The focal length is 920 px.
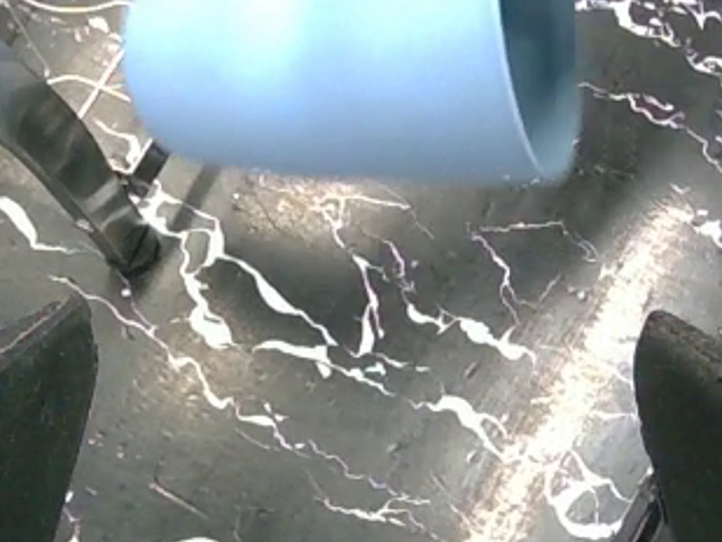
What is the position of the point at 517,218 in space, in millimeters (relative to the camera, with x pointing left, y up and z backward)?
(-69, 23, -402)

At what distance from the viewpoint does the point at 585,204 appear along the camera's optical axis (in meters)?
0.406

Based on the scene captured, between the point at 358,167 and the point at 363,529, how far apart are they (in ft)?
0.648

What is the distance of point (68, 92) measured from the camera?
15.64 inches

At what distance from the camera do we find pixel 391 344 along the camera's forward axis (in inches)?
15.15

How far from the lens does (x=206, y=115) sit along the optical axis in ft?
0.727

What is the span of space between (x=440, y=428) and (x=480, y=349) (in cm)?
3.7

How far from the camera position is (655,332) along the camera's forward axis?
5.45 inches

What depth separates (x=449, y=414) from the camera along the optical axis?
1.249 ft

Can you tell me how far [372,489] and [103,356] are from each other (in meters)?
0.121

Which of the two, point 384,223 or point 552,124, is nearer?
point 552,124

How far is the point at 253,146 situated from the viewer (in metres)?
0.222

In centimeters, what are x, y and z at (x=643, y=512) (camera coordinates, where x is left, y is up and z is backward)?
(-11.6, -9.9, -37.9)

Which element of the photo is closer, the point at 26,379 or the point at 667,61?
the point at 26,379

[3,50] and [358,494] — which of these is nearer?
[3,50]

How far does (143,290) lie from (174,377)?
38mm

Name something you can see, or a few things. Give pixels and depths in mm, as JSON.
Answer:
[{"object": "blue tumbler", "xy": [344, 38], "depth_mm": 192}]

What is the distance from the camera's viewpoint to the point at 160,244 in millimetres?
386
